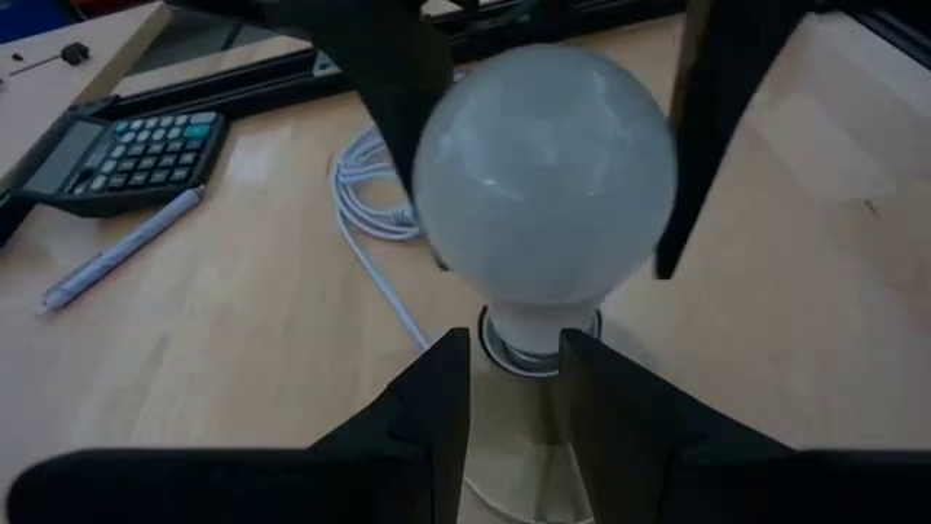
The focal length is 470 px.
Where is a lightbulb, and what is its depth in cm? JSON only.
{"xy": [544, 162], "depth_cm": 8.6}
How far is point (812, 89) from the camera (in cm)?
31.2
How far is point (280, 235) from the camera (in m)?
0.333
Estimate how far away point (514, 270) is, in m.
0.094
